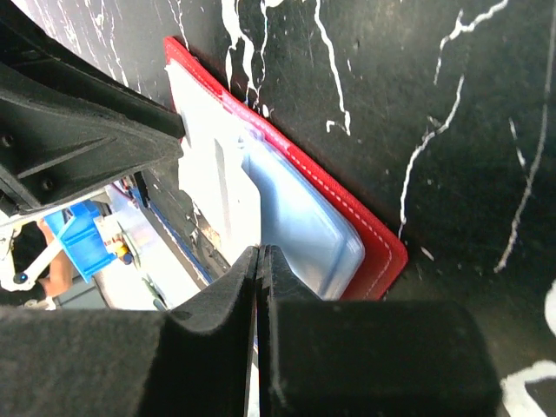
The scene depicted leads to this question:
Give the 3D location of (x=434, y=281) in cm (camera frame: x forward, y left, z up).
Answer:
(10.3, -4.7, -2.1)

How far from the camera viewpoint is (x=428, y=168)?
0.290 ft

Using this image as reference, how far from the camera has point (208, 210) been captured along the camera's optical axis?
0.690 ft

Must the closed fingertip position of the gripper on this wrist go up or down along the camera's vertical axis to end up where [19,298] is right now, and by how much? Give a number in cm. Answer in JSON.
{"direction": "down", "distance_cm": 32.6}

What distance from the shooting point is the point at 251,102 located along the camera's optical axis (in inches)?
5.55

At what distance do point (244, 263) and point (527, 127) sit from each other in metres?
0.085

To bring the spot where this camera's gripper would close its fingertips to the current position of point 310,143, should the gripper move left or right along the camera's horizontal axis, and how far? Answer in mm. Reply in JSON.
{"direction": "right", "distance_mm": 19}

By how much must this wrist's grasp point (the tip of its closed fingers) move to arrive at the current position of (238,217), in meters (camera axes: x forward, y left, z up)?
(0.013, 0.011, 0.014)

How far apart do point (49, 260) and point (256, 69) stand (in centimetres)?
152.7

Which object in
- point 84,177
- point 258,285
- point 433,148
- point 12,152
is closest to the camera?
point 433,148

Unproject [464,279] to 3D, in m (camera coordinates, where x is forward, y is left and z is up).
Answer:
(0.094, -0.052, -0.019)

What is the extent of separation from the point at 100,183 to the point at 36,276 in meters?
1.408

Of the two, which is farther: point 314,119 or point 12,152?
point 12,152

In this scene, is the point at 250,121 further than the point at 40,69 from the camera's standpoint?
No

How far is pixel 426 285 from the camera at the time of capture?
0.107m

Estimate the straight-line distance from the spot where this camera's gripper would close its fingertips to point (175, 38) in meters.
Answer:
0.114

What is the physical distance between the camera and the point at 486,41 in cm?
6.6

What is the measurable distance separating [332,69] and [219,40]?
64 mm

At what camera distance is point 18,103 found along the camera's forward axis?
0.467 feet

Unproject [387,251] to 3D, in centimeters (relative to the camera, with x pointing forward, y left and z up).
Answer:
(10.9, -3.5, -1.3)

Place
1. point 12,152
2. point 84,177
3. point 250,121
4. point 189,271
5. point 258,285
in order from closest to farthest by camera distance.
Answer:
point 258,285, point 250,121, point 12,152, point 84,177, point 189,271

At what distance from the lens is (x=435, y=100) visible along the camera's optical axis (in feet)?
0.259

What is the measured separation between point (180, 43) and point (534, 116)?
0.156 meters

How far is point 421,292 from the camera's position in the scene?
4.31 inches

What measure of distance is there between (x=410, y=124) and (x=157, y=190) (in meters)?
0.314

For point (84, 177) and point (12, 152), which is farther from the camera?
point (84, 177)

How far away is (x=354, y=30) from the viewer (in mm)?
88
